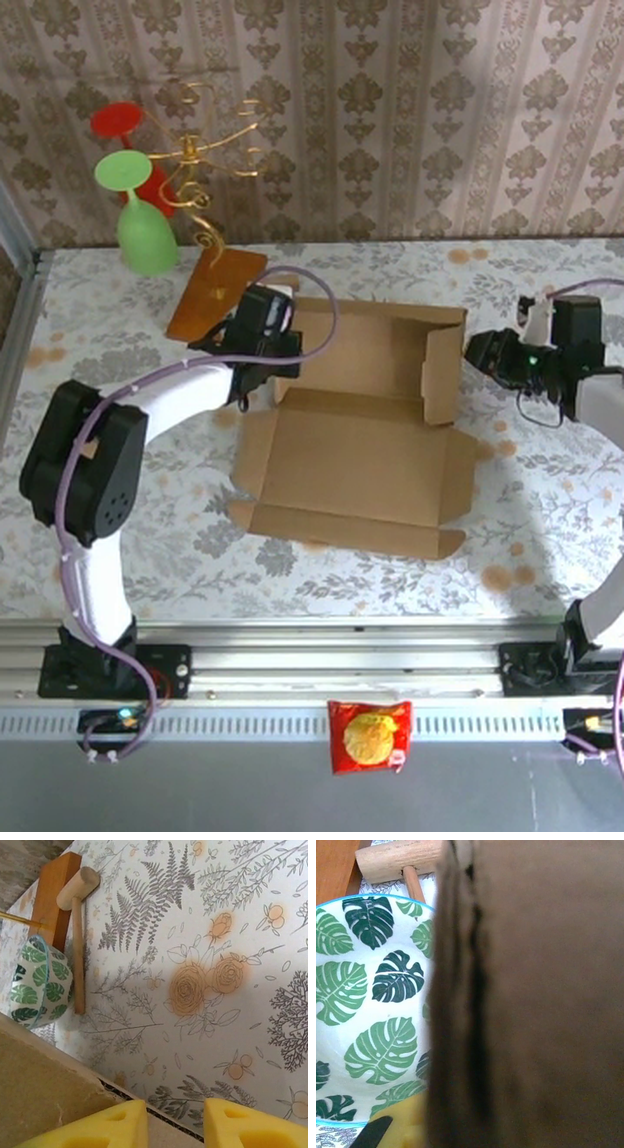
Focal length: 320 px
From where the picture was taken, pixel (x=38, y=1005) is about 43 cm away.
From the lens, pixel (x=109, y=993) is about 35 cm away.
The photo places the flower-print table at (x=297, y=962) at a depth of 18 cm.
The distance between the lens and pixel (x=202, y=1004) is 24 cm.
